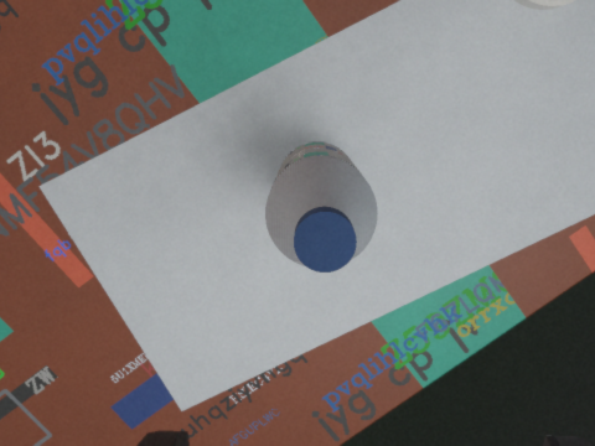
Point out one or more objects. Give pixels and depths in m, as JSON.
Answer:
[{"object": "bottle", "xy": [321, 226], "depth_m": 0.250}]

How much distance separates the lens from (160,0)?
43.0 centimetres

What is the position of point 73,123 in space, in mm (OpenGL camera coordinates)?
(-184, 83, -452)

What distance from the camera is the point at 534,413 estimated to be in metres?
0.777

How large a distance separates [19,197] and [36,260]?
0.185 feet

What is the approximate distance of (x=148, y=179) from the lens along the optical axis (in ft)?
1.512

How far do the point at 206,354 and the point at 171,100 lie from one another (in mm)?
229

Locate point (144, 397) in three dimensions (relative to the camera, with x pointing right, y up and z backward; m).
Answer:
(-0.142, -0.163, -0.506)

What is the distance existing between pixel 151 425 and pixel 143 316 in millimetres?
110

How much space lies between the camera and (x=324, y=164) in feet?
0.991

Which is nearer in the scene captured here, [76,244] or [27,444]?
[76,244]

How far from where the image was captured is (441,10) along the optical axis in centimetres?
42.6

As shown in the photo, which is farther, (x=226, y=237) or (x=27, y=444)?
(x=27, y=444)

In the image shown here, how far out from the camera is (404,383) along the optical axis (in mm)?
499

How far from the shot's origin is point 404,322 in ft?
1.594

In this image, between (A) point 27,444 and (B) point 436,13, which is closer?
(B) point 436,13

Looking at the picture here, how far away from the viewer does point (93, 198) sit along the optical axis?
0.466m

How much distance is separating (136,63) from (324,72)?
5.99 inches
